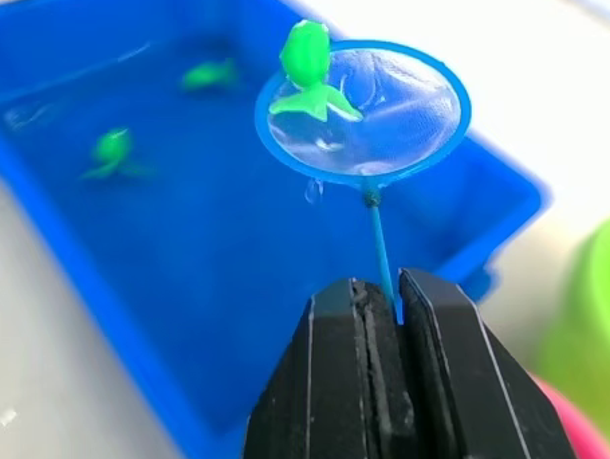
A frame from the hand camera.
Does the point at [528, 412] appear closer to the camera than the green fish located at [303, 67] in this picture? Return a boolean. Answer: True
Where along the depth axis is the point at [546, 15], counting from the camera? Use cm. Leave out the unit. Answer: 47.6
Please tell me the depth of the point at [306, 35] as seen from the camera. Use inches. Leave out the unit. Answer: 7.4
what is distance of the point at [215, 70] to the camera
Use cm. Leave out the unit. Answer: 38.4
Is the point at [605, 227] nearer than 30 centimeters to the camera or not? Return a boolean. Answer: True
